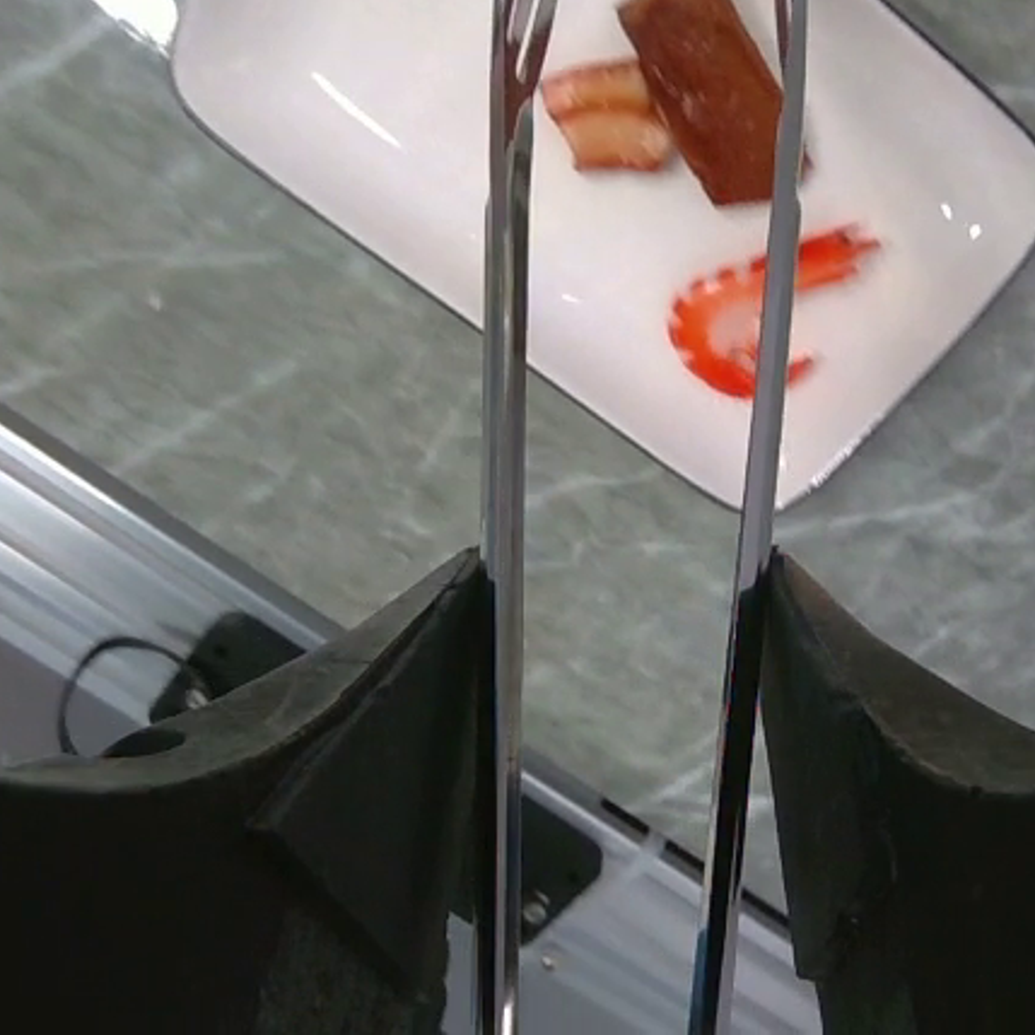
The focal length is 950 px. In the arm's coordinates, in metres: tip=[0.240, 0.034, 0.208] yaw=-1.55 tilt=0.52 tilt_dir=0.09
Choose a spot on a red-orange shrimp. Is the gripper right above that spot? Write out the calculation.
Red-orange shrimp: at (717, 317)
Where the gripper would land: (667, 312)
Error right in the image ≈ 0.017 m
Error up in the image ≈ 0.000 m
Image right, in the arm's axes = (cos(yaw), sin(yaw)) = (cos(-1.55), sin(-1.55)) = (0.021, -1.000)
Image up, in the arm's axes = (-sin(yaw), cos(yaw)) = (1.000, 0.021)
Move = error right × image right + error up × image up = 0.017 × (0.021, -1.000) + 0.000 × (1.000, 0.021) = (0.000, -0.017) m
Goal = tip + move = (0.240, 0.034) + (0.000, -0.017) = (0.240, 0.017) m
Length of the move = √(0.000² + (-0.017)²) = 0.017 m
Lined up (within 0.02 m)? 0.017 < 0.02, so yes
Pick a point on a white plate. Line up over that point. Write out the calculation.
White plate: at (331, 51)
Where the gripper would land: (667, 312)
Error right in the image ≈ -0.105 m
Error up in the image ≈ 0.083 m
Image right, in the arm's axes = (cos(yaw), sin(yaw)) = (cos(-1.55), sin(-1.55)) = (0.021, -1.000)
Image up, in the arm's axes = (-sin(yaw), cos(yaw)) = (1.000, 0.021)
Move = error right × image right + error up × image up = -0.105 × (0.021, -1.000) + 0.083 × (1.000, 0.021) = (0.081, 0.107) m
Goal = tip + move = (0.240, 0.034) + (0.081, 0.107) = (0.321, 0.141) m
Length of the move = √(0.081² + 0.107²) = 0.134 m
Lined up to begin with (within 0.02 m)? 0.134 ≥ 0.02, so no
